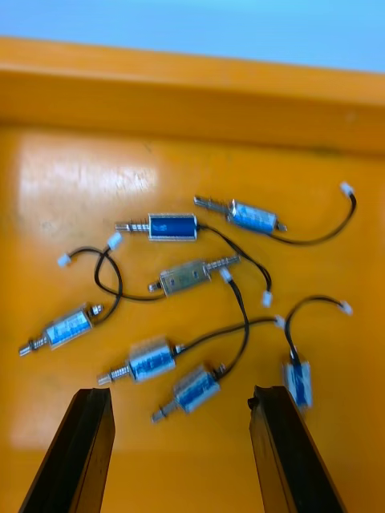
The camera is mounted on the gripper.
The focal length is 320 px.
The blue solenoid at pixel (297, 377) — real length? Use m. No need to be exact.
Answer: 0.03
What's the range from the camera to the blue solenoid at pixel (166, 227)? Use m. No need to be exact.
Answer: 0.20
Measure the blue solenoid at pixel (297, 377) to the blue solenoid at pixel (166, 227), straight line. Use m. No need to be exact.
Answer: 0.13
